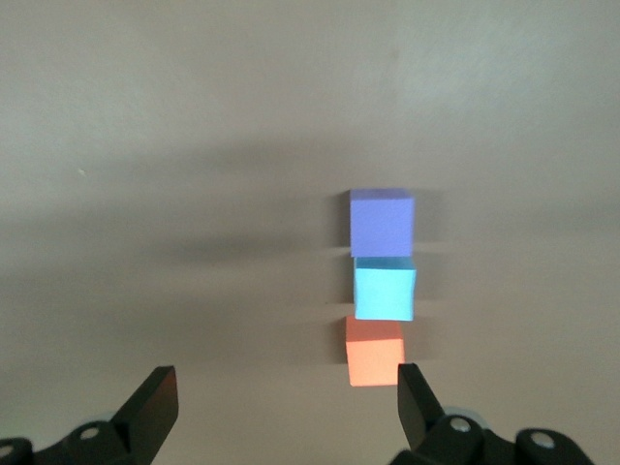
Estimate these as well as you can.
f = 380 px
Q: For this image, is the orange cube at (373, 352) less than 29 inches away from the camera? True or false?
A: True.
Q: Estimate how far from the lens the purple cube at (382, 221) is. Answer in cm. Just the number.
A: 36.0
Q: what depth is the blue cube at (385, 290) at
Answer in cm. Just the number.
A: 38.9
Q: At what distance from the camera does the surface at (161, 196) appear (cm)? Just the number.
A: 43.7
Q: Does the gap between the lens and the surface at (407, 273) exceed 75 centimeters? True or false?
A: False.
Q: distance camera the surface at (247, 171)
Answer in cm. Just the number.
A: 41.8
